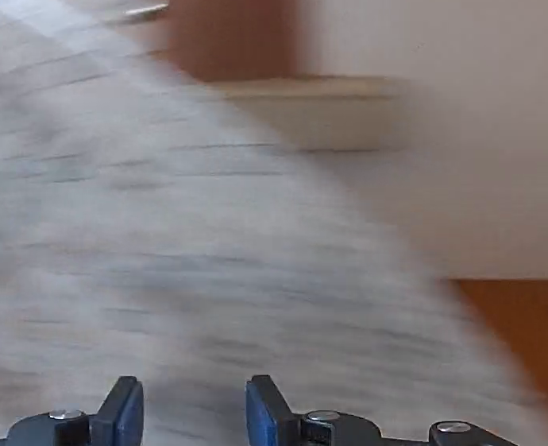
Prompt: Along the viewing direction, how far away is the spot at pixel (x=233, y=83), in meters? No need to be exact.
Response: Looks like 0.28 meters.

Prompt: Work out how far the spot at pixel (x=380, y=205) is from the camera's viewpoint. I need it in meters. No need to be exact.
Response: 0.32 meters, roughly.

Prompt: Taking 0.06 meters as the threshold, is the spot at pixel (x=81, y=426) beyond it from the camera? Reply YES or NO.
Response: YES.

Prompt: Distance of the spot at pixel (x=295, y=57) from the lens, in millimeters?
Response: About 281 millimeters.

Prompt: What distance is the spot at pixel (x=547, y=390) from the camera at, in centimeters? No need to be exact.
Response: 25 centimeters.

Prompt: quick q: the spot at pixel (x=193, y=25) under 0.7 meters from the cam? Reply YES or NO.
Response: YES.

